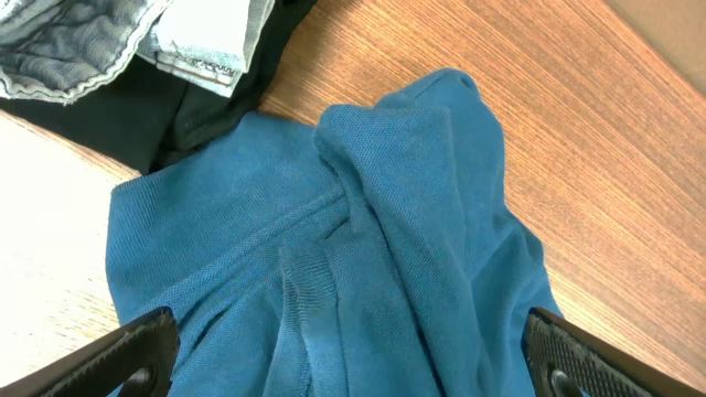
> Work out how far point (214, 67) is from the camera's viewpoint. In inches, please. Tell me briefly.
That's 6.2 inches.
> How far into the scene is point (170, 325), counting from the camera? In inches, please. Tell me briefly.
Approximately 3.6 inches.
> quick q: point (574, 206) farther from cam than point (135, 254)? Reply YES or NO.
YES.
